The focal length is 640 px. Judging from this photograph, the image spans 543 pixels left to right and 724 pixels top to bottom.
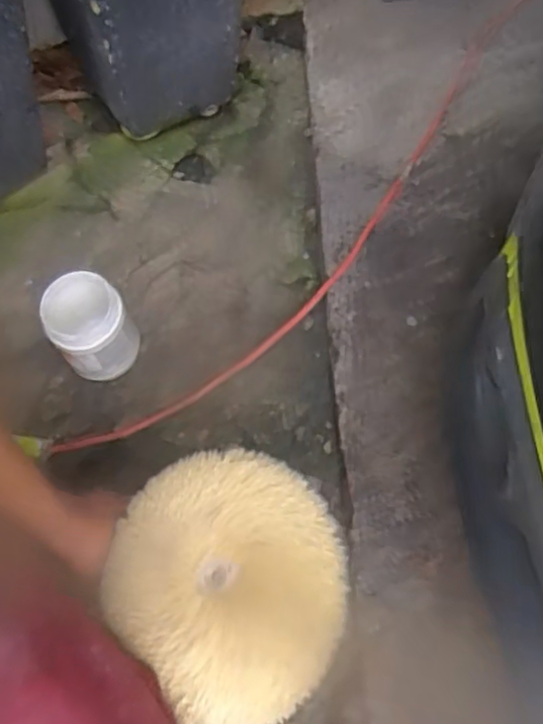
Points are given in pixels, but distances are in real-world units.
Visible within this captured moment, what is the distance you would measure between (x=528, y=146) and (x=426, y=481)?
1.831 feet

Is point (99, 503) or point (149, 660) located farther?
point (99, 503)

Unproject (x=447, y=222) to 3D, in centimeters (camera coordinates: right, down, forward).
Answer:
(25.9, -20.7, 93.8)

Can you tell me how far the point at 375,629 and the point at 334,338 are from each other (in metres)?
0.337

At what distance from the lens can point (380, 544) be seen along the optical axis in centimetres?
77.8

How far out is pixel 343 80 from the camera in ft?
3.376

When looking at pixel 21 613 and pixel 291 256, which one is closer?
pixel 21 613

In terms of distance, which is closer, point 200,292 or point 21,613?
point 21,613

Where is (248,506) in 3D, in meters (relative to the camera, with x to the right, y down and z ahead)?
(-0.022, 0.127, 0.613)

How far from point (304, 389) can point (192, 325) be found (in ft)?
0.619

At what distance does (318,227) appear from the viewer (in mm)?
936

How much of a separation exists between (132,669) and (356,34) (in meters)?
1.016

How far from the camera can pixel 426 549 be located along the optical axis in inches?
30.64

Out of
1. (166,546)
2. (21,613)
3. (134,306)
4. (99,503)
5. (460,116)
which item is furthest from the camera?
(460,116)

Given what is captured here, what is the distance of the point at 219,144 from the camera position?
102.9 cm

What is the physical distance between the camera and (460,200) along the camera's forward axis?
95.3 centimetres

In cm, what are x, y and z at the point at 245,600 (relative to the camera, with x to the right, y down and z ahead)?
(-2.3, 19.8, 58.3)

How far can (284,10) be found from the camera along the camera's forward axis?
1.097m

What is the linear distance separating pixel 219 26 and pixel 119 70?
16.8 centimetres

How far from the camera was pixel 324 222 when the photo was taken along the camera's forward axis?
2.994 feet

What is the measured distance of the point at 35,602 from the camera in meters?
0.518

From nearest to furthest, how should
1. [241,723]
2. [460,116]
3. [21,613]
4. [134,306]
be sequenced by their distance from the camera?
[21,613], [241,723], [134,306], [460,116]

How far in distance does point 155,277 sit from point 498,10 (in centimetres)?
82.8
